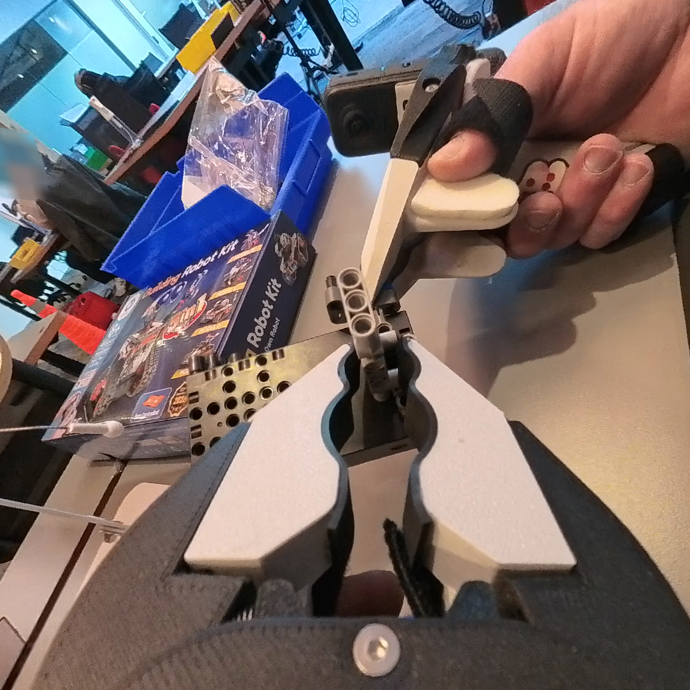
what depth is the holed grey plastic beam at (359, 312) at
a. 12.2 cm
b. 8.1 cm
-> a.
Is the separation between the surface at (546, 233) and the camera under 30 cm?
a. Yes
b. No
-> a.
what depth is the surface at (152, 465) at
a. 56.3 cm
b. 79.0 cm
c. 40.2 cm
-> c.
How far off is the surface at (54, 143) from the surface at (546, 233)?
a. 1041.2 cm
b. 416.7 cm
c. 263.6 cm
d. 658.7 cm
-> d.
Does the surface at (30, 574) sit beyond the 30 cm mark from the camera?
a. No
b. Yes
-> b.
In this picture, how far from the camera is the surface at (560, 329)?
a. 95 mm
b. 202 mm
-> b.
